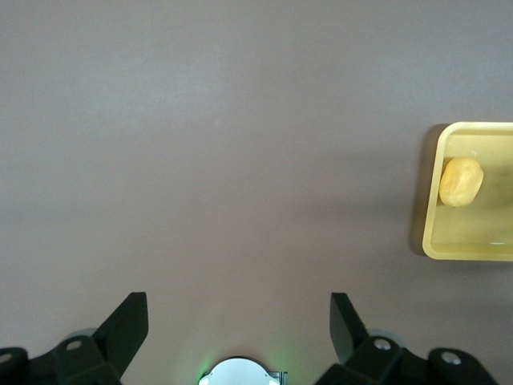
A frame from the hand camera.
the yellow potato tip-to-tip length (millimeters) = 89
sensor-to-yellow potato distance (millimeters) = 533
